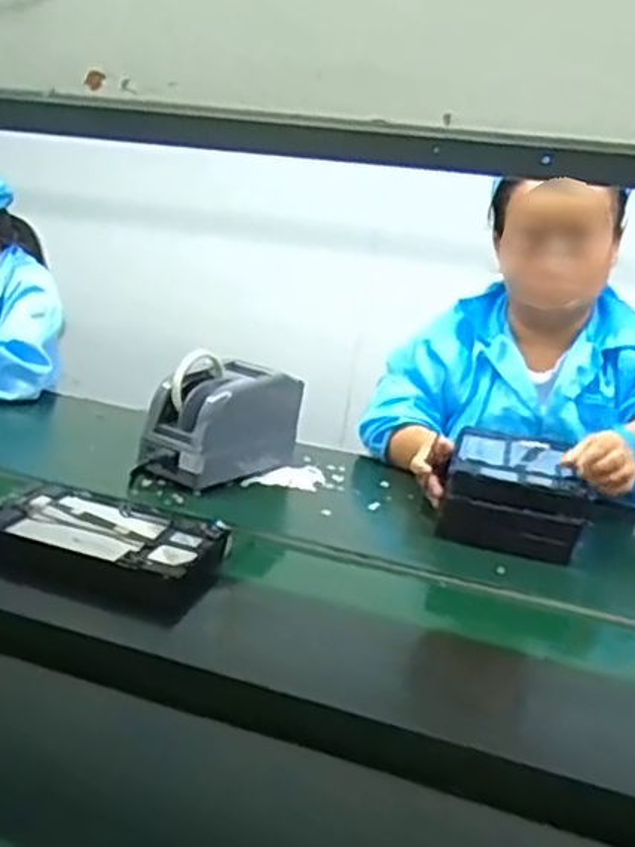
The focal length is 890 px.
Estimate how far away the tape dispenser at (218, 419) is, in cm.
118.8
